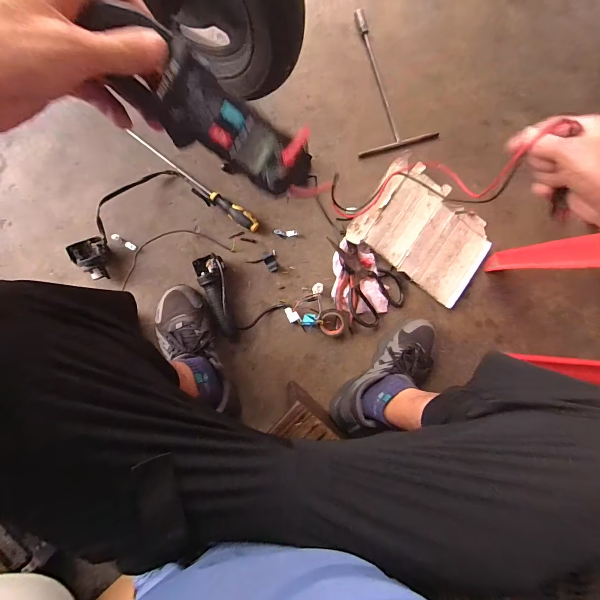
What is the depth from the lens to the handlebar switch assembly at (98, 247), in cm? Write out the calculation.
Edge pixels: (168, 170), (95, 280)
True size parallel to the image plane ≈ 26.1 cm
Size in pixels = sqrt((168 - 95)^2 + (280 - 170)^2) = 132 px
Focal length ≈ 330 px
Depth = focal length * true size / size in pixels = 330 * 26.1 / 132 = 65.2 cm
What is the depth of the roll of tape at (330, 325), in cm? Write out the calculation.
Edge pixels: (332, 310), (332, 337)
True size parallel to the image plane ≈ 5.7 cm
Size in pixels = 337 - 310 = 27 px
Depth = focal length * true size / size in pixels = 330 * 5.7 / 27 = 69.7 cm
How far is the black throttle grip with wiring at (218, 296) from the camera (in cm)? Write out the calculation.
Edge pixels: (206, 255), (231, 339)
True size parallel to the image plane ≈ 17.7 cm
Size in pixels = sqrt((231 - 206)^2 + (339 - 255)^2) = 88 px
Depth = focal length * true size / size in pixels = 330 * 17.7 / 88 = 66.4 cm
